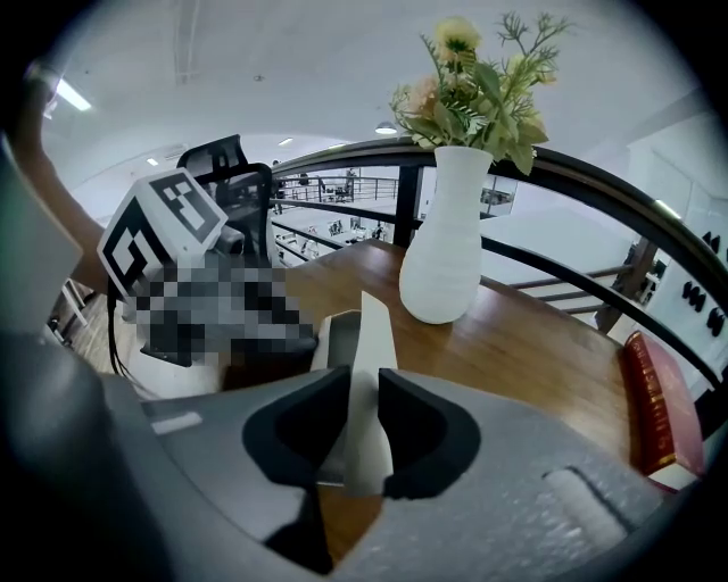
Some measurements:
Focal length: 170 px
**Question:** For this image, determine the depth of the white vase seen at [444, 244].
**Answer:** About 165 millimeters from the camera.

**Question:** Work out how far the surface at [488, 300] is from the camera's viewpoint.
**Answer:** 256 millimeters, roughly.

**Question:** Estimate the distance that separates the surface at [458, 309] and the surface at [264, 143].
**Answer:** approx 5790 millimeters

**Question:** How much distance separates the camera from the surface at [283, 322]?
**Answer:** Approximately 150 millimeters.

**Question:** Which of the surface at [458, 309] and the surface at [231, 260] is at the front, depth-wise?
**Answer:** The surface at [231, 260], it seems.

